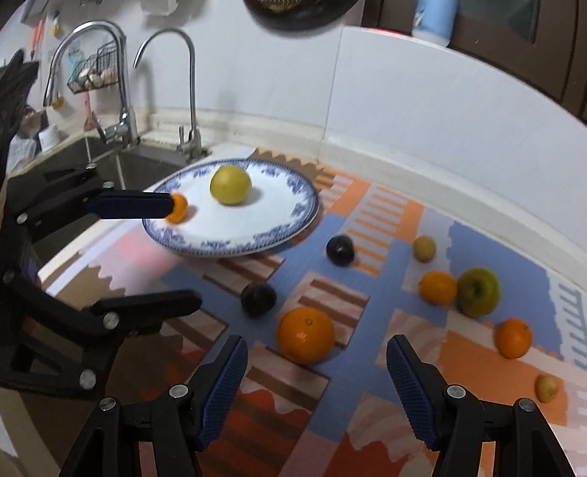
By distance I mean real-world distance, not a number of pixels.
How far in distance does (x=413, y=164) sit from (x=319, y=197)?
0.16 metres

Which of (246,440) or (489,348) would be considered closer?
(246,440)

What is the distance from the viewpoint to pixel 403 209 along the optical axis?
0.34 m

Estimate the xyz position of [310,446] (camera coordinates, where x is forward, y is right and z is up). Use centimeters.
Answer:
(12.5, 0.7, -12.6)

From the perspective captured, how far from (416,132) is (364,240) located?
201mm

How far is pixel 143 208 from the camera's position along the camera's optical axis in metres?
0.15

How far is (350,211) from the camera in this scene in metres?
0.33

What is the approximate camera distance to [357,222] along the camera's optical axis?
0.31 m

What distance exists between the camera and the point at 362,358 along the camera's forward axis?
17.6 centimetres

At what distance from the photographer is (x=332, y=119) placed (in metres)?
0.40

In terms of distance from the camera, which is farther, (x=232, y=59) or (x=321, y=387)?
(x=232, y=59)

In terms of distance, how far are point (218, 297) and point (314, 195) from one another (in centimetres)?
17.4

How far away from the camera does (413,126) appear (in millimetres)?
341

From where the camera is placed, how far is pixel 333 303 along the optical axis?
0.706 feet

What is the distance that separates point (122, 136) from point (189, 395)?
693 millimetres

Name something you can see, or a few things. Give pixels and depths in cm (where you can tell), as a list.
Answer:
- yellow fruit (230,184): 29.0 cm
- blue-rimmed plate (296,212): 29.9 cm
- mat (528,273): 26.5 cm
- green apple (478,291): 19.1 cm
- sink (99,160)
- small orange (178,207)

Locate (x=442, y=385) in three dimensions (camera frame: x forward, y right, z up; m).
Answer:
(0.069, 0.050, -0.049)

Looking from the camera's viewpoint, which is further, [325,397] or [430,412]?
[325,397]
